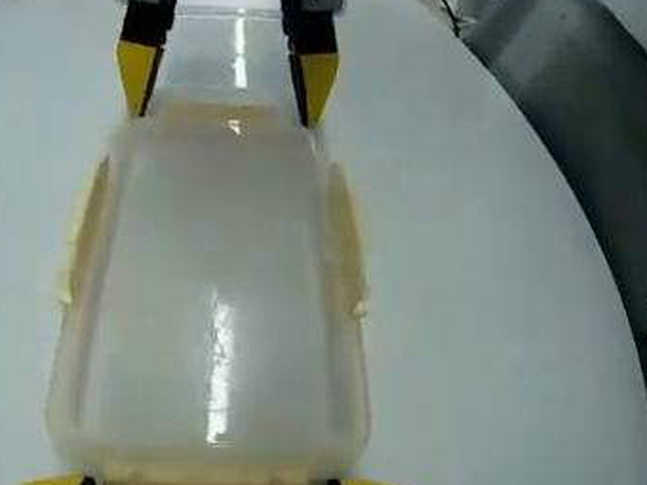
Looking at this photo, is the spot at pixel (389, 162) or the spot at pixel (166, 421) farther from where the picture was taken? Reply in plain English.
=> Of the spot at pixel (389, 162) and the spot at pixel (166, 421), the more distant from the viewpoint is the spot at pixel (389, 162).
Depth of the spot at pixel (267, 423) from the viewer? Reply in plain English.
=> The spot at pixel (267, 423) lies at roughly 12.6 centimetres from the camera.
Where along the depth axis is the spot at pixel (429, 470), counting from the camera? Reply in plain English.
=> By my estimate, the spot at pixel (429, 470) is 13.0 centimetres from the camera.
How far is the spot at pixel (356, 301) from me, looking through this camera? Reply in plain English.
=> The spot at pixel (356, 301) has a depth from the camera of 15.9 centimetres.
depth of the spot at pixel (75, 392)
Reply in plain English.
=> From where the picture was taken, the spot at pixel (75, 392) is about 11.3 centimetres away.
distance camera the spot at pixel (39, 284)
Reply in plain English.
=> The camera is separated from the spot at pixel (39, 284) by 13.4 centimetres.
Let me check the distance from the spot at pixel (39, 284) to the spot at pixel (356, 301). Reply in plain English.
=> The spot at pixel (39, 284) and the spot at pixel (356, 301) sit about 13.1 centimetres from each other.
